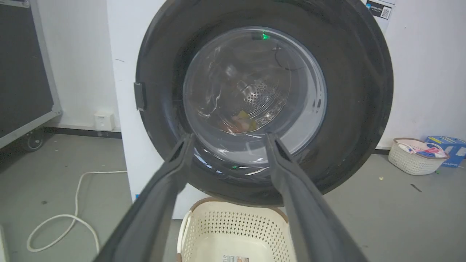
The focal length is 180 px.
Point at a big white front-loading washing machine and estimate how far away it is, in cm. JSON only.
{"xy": [238, 69], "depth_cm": 44.1}
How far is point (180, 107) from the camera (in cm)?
44.2
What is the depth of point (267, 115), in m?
0.498
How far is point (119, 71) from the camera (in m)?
0.389
